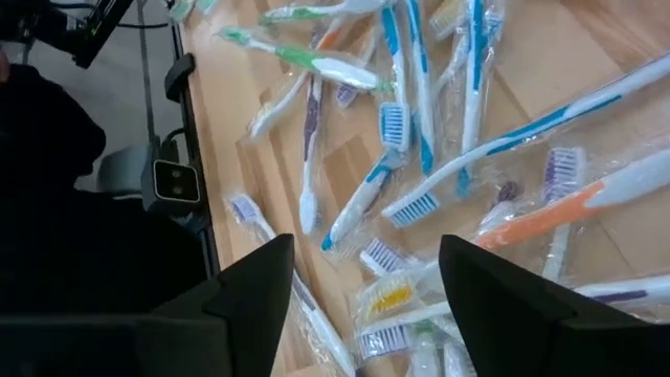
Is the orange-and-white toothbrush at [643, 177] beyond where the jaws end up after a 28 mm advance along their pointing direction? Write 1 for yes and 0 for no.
1
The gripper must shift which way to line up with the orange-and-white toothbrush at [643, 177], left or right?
right
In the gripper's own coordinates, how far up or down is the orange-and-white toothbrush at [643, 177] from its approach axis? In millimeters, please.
9 mm up
